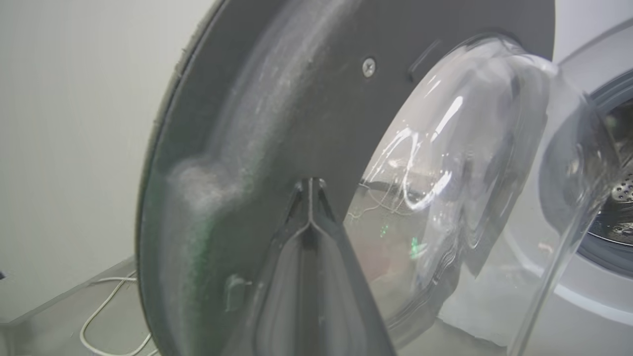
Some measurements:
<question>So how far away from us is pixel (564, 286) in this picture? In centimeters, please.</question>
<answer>~41.3 centimeters</answer>
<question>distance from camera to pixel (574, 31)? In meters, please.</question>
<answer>~0.297 meters</answer>
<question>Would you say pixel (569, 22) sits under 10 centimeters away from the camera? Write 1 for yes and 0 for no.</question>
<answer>0</answer>
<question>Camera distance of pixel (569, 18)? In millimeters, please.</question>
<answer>~295 millimeters</answer>
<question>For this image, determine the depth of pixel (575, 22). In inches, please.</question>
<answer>~11.6 inches</answer>
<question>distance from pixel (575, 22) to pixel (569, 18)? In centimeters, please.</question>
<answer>~0.8 centimeters</answer>
